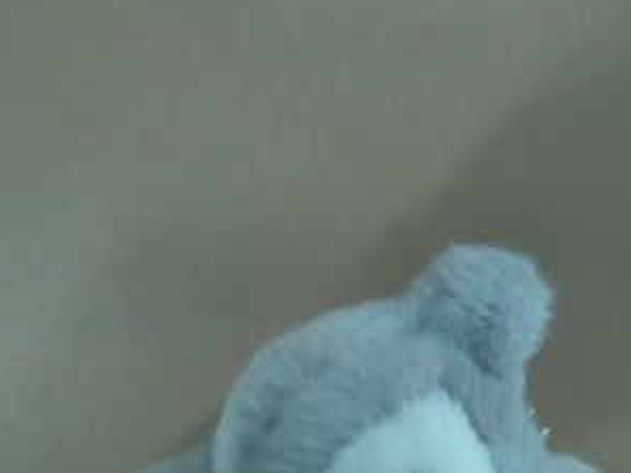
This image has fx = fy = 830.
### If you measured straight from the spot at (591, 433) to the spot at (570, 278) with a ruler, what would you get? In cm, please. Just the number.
5.3

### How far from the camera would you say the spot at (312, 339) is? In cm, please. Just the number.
15.6

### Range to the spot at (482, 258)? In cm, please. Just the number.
18.6

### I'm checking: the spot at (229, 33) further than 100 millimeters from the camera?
Yes

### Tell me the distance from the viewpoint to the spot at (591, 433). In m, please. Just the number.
0.259

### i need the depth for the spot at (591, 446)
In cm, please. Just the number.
25.9

